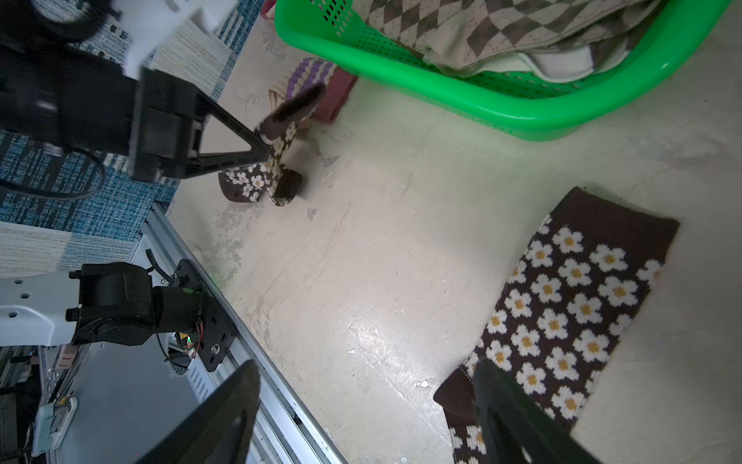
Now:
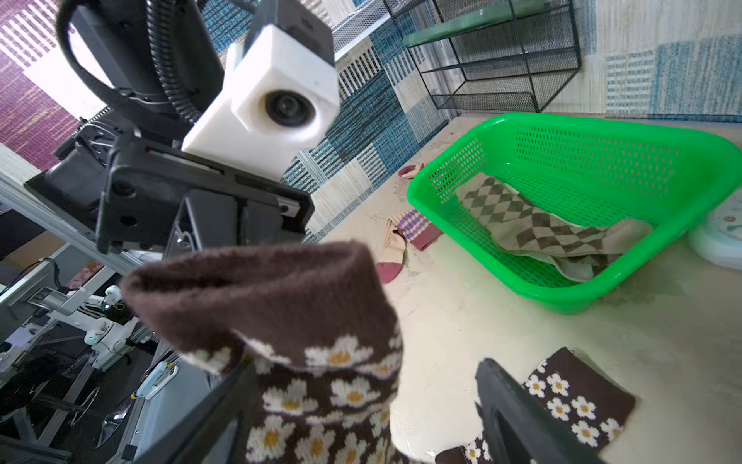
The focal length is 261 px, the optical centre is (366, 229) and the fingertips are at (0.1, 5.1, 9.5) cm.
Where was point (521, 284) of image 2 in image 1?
[506, 105]
